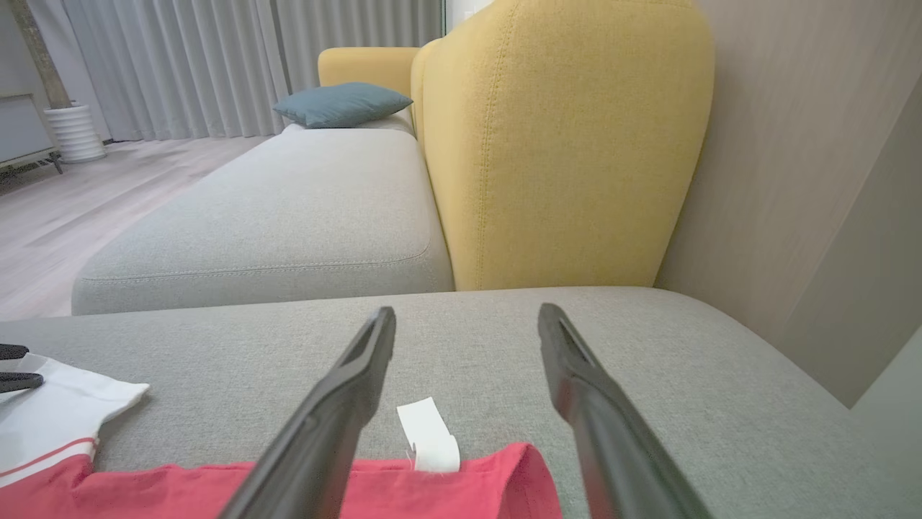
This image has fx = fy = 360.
closer: the garment or the blue pillow = the garment
object width the white tag = 2.6 cm
